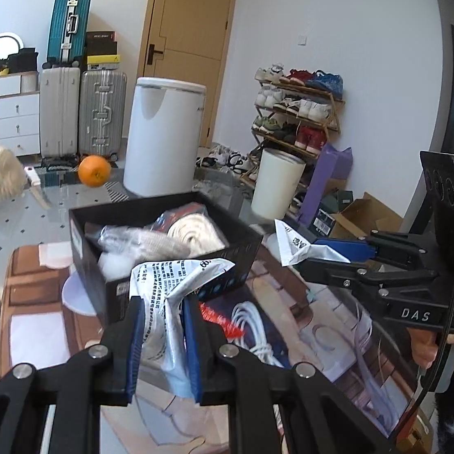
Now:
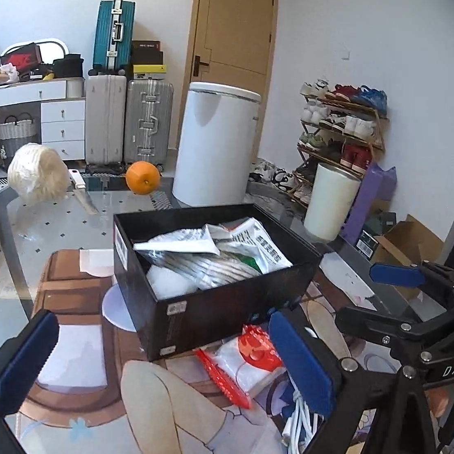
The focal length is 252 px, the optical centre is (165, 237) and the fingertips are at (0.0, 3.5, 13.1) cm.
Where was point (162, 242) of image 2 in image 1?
[110, 230]
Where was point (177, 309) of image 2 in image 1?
[125, 289]
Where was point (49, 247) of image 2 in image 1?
[10, 245]
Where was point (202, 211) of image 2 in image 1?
[148, 201]
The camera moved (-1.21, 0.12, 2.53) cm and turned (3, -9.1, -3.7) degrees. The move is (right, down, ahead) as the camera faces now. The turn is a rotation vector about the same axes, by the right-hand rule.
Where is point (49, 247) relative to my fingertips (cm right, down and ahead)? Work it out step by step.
In image 1: (10, 245)
Lens distortion: too large to triangulate
Estimated depth ≈ 30.3 cm
Right of the camera ≈ -15.1 cm
Down from the camera ≈ 1.3 cm
Offset = (right, down, depth) − fingertips = (-15.1, 1.3, 30.3) − (0.0, 3.5, 13.1) = (-15.1, -2.2, 17.2) cm
Is that point where the fingertips would close? no
